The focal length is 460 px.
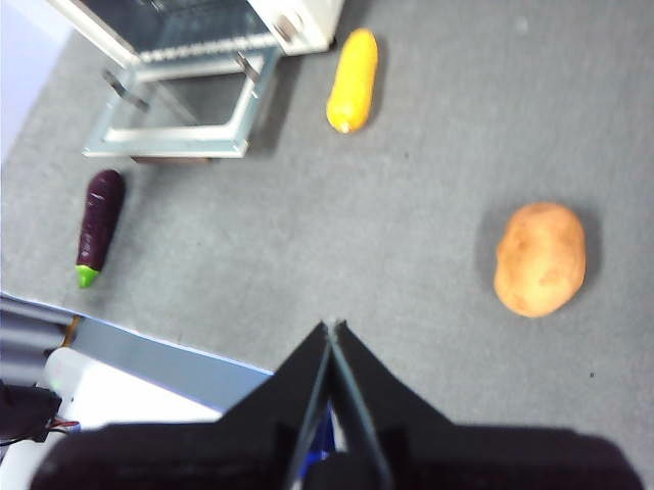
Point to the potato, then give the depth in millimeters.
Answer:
(542, 257), 342 millimeters

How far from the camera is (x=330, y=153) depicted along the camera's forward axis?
1.752 feet

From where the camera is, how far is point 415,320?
428 millimetres

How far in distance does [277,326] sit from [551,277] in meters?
0.272

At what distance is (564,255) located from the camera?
340 mm

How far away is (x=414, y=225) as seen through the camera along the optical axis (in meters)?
0.460

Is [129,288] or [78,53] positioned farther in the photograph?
[78,53]

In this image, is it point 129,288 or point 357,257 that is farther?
point 129,288

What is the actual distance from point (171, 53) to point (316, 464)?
0.690 m

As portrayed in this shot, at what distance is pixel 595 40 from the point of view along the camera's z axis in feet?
1.453

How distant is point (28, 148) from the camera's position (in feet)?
2.705

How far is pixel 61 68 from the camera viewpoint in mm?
872

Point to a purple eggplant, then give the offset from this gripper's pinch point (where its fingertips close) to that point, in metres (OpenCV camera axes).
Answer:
(99, 225), offset (-0.318, -0.051, 0.491)

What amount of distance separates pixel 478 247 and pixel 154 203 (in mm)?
437

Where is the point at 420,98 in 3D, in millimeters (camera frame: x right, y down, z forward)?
(93, -159, 506)

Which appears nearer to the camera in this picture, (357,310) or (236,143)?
(357,310)

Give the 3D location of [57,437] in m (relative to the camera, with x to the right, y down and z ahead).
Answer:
(-0.351, 0.246, 0.584)

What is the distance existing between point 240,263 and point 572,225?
346 mm

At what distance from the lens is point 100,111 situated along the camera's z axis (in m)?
0.766
